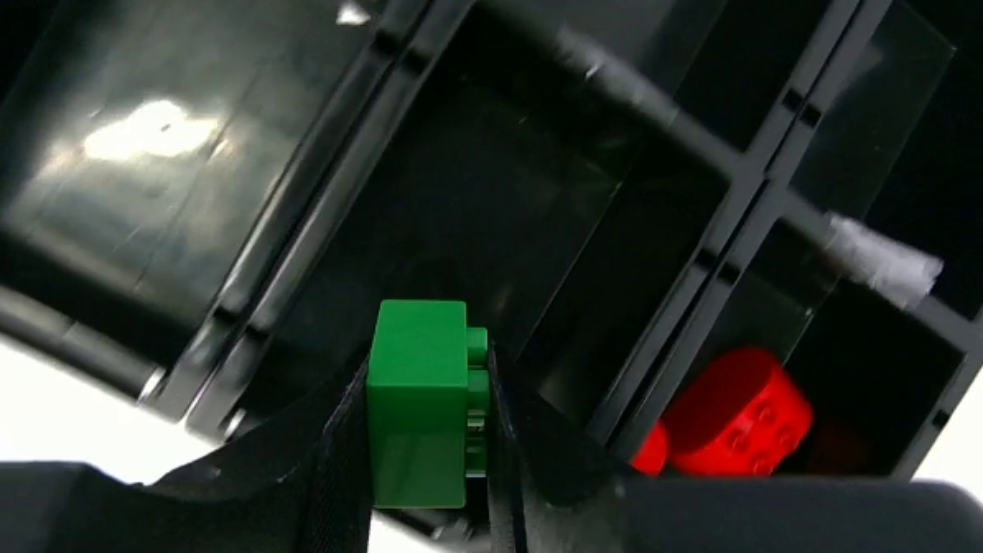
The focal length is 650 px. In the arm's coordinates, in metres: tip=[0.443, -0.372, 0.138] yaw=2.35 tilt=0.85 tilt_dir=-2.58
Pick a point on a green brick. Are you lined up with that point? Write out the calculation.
Green brick: at (422, 402)
Going straight down, the gripper lands at: (433, 352)
Offset right in the picture ~ -0.008 m
Offset up in the picture ~ -0.005 m
Picture right, in the arm's axes = (cos(yaw), sin(yaw)) = (cos(2.35), sin(2.35)) = (-0.703, 0.711)
Picture up, in the arm's axes = (-sin(yaw), cos(yaw)) = (-0.711, -0.703)
Move = offset right * picture right + offset up * picture up = -0.008 * (-0.703, 0.711) + (-0.005) * (-0.711, -0.703) = (0.009, -0.002) m
Goal = tip + move = (0.443, -0.372) + (0.009, -0.002) = (0.452, -0.374) m
Length of the move = sqrt(0.009**2 + (-0.002)**2) = 0.009 m
Lined up (within 0.02 m)? 0.009 < 0.02, so yes
